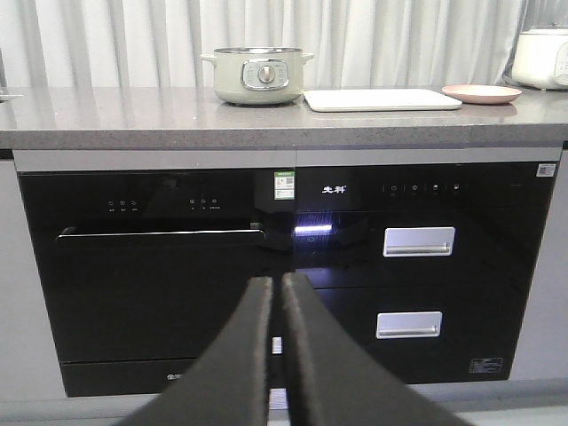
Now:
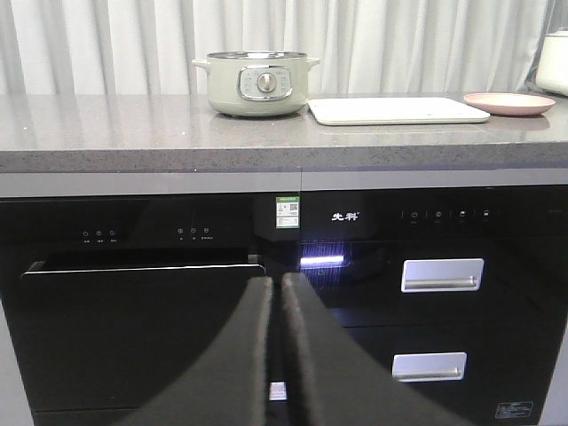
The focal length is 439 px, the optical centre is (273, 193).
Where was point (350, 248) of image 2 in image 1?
[338, 218]
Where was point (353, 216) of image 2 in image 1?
[341, 190]
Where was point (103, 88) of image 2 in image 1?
[118, 81]
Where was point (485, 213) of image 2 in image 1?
[455, 187]
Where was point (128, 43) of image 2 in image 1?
[141, 41]
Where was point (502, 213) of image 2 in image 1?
[470, 187]
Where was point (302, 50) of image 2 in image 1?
[298, 46]
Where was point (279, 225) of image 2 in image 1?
[277, 197]
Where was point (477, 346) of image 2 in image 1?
[451, 306]
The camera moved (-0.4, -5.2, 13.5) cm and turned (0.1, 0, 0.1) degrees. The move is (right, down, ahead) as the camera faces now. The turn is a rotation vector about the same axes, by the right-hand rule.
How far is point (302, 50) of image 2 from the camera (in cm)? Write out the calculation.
Match in image 1: (298, 46)
Lens distortion: small
Corrected for the turn = (298, 46) rotated by (-0.1, 0, -0.1) degrees = (298, 47)
Disparity in x = 298 - 302 = -4 px, too small to triangulate
Depth by eye ≈ 134.4 cm
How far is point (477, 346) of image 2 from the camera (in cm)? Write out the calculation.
Match in image 1: (451, 306)
Lens distortion: small
Corrected for the turn = (451, 306) rotated by (-0.1, 0, -0.1) degrees = (451, 307)
Disparity in y = 307 - 346 = -39 px
Pixels from centre = 307 - 193 = 114 px
Depth = (focal length * move down - pixels from centre * move ahead) / disparity = (439 * (-5.2) - 114 * 13.5) / (-39) = (-2282.8 - 1539) / (-39) = -3821.8 / (-39) = 98.0 cm
